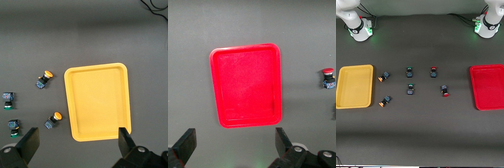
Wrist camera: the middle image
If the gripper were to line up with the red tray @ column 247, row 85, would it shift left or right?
right
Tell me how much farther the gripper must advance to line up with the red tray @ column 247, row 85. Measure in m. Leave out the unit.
0.402
